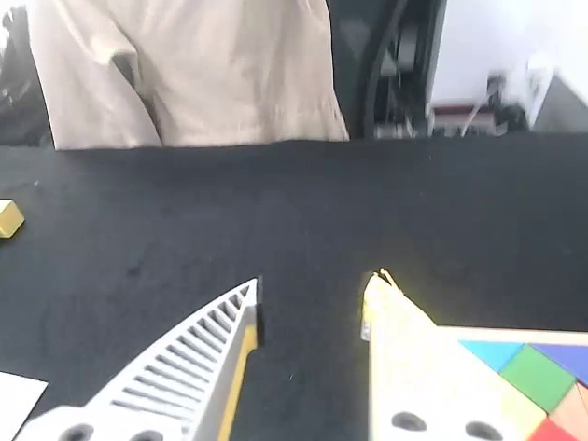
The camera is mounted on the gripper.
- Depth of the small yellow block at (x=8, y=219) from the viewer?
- ~44.8 centimetres
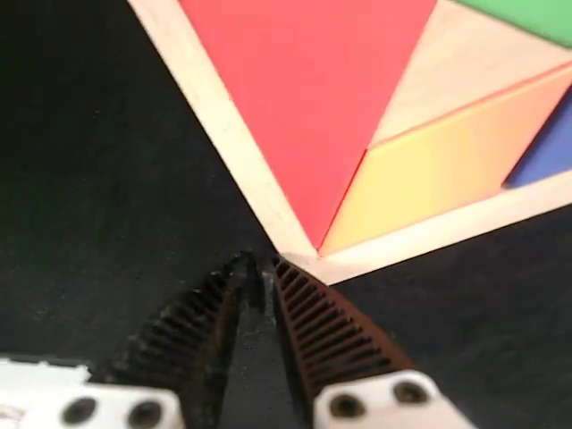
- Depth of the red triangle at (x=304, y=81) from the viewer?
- ~9.6 centimetres
